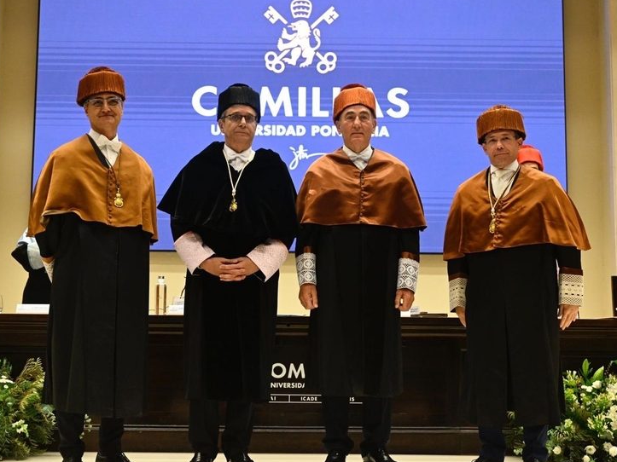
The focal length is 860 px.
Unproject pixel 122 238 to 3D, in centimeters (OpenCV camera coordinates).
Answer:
(-79, 3, 361)

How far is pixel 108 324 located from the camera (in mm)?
3528

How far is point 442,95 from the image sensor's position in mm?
7607

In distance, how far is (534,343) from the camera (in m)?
3.66

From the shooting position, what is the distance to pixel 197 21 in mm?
7603

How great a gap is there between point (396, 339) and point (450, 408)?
3.35 ft

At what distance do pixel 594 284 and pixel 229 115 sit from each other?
5.01 meters

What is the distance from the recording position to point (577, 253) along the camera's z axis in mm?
3709

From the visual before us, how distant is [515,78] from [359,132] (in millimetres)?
4058

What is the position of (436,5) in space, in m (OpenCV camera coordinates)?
(1.14, -2.01, 7.66)

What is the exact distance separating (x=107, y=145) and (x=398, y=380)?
1.63 m

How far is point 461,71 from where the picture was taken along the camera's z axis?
25.1 feet

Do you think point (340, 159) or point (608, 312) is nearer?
point (340, 159)

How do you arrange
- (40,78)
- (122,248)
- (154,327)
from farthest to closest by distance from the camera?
(40,78) > (154,327) > (122,248)

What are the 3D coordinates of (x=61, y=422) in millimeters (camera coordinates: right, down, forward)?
(-1007, 780, 3473)

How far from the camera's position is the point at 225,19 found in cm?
761

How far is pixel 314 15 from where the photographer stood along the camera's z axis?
7626 millimetres

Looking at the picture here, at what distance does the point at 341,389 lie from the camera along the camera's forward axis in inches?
147

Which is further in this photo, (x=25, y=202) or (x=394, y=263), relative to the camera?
(x=25, y=202)

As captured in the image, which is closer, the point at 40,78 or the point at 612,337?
the point at 612,337

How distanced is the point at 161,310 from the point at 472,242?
114 inches

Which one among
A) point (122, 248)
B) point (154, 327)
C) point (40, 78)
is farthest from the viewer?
point (40, 78)

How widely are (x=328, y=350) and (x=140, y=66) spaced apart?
4.58m
